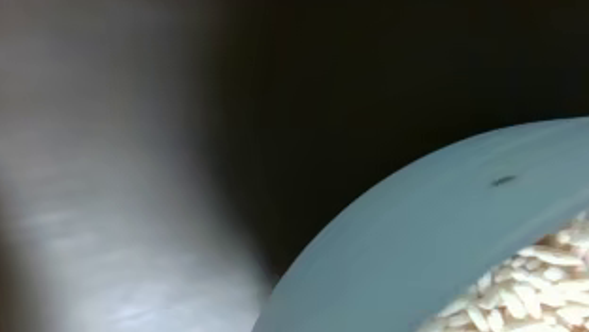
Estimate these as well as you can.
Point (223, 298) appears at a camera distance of 12.0cm.
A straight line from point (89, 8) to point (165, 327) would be 6.3cm long.
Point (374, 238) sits 9.1cm from the camera.
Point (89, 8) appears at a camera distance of 10.6cm.
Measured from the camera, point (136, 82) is 10.9cm away.
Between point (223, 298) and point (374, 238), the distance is 4.2cm.
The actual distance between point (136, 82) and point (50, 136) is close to 2.0cm.
